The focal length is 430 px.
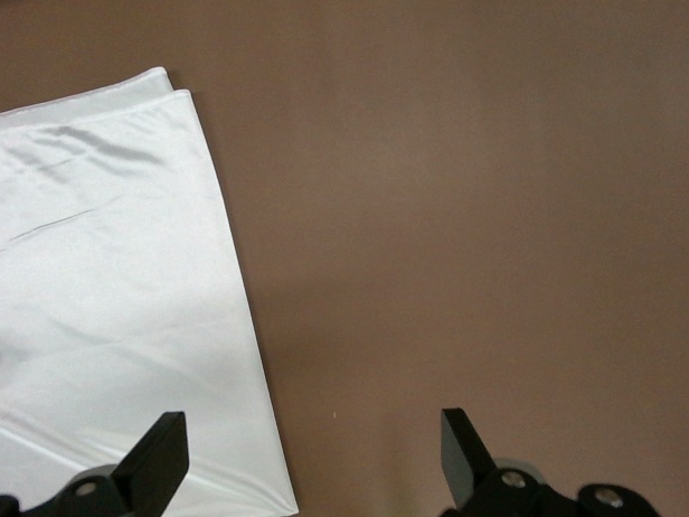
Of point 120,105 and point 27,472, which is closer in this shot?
point 120,105

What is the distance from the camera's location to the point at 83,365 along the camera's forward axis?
0.66 metres

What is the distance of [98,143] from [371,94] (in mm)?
408

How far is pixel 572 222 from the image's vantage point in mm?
665

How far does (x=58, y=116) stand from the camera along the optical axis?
2.047 feet

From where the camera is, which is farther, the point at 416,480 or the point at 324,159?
the point at 416,480

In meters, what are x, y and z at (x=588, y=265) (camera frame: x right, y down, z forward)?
(0.382, 0.011, 0.672)

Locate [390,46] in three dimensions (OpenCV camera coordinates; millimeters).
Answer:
(68, -311, 630)

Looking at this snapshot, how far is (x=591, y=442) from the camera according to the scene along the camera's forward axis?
70.4cm

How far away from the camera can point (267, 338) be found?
67.2cm

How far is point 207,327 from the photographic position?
0.67 metres

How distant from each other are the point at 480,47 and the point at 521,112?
114 mm

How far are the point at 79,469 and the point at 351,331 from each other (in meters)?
0.48

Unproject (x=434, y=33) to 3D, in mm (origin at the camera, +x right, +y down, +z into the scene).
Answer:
(132, -330, 629)

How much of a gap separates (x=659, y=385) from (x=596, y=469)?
0.17 metres

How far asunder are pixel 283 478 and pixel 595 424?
514mm

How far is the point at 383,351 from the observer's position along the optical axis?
0.68m

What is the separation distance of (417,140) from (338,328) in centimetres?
31.0

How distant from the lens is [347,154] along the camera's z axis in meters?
0.65

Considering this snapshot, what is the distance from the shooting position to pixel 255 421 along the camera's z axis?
0.68 metres

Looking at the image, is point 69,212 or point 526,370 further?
point 526,370
